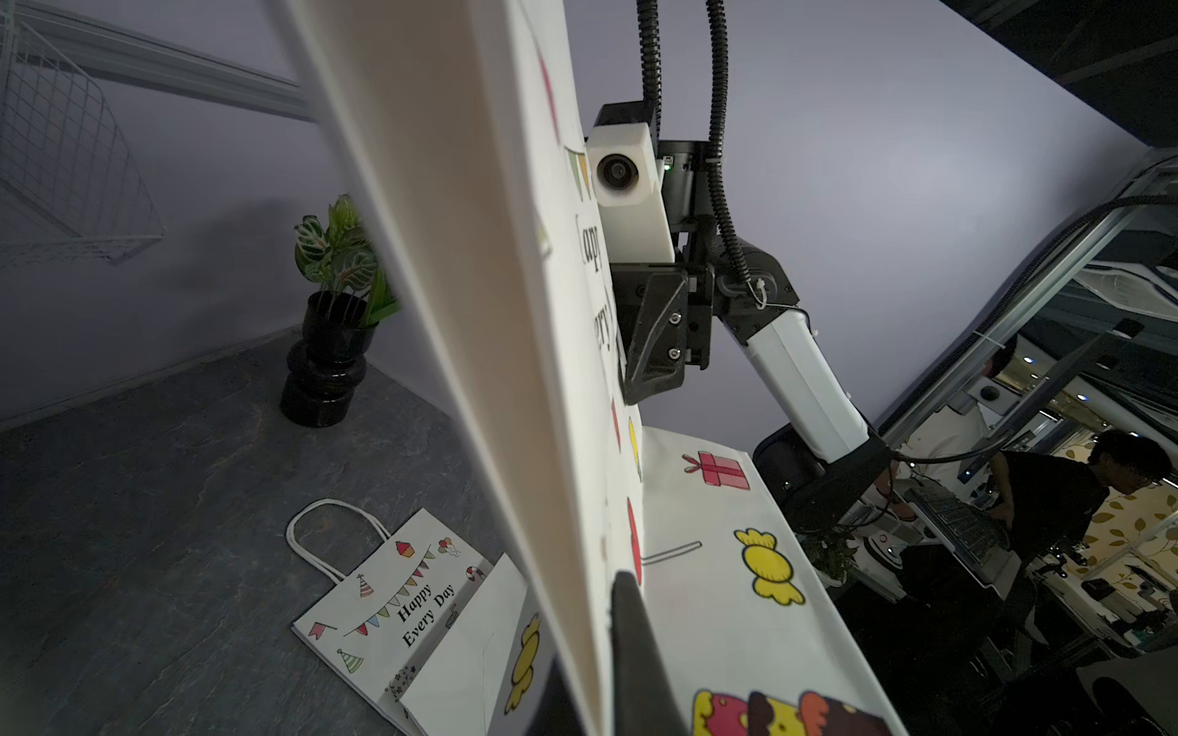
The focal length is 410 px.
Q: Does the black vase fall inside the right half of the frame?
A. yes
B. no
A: B. no
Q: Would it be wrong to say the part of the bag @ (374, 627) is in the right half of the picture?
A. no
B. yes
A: B. yes
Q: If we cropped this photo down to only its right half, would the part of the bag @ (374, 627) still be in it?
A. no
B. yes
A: A. no
